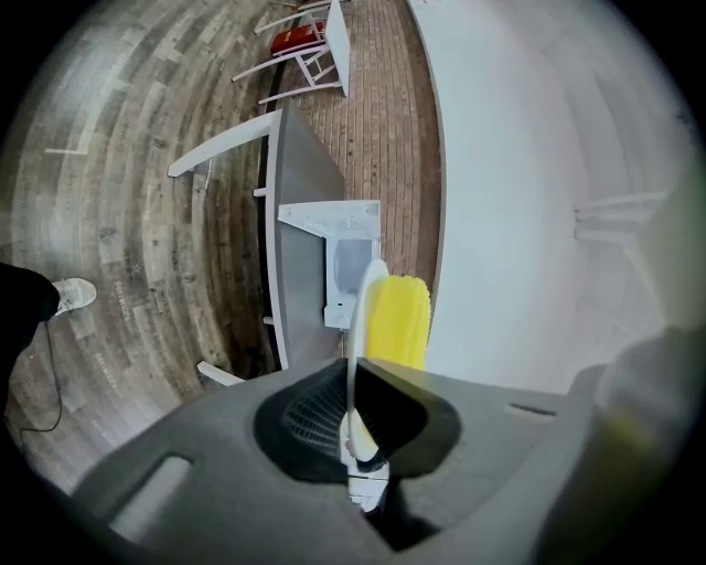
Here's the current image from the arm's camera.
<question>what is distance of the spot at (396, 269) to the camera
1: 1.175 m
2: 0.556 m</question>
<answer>1</answer>
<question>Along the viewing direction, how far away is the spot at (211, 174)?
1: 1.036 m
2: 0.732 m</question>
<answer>2</answer>
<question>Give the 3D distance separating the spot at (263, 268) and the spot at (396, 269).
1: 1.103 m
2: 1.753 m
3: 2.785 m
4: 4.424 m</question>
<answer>1</answer>
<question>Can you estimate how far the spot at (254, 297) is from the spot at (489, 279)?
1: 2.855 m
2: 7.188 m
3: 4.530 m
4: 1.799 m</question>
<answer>4</answer>
